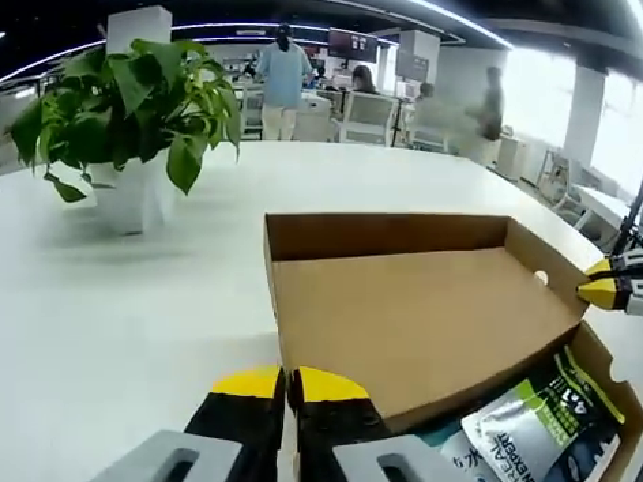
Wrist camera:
- quick check: the point at 375,199 or the point at 401,57 closer to cam? Answer in a sentence.
- I'd say the point at 375,199.
- quick check: the point at 327,354 or the point at 384,72 closer to cam? Answer in a sentence.
- I'd say the point at 327,354.
- quick check: the point at 331,342 or the point at 448,27 closer to cam? Answer in a sentence.
- I'd say the point at 331,342.
